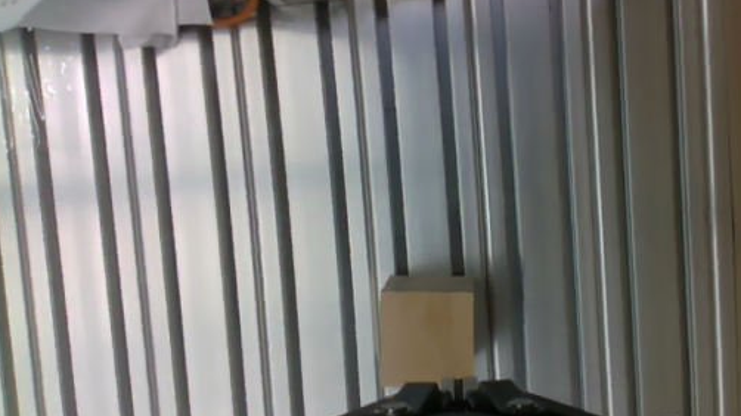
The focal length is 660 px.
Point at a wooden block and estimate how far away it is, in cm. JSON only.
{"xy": [425, 301], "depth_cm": 41.6}
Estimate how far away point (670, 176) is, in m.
0.472
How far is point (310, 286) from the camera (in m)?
0.471
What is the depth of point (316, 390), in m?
0.474
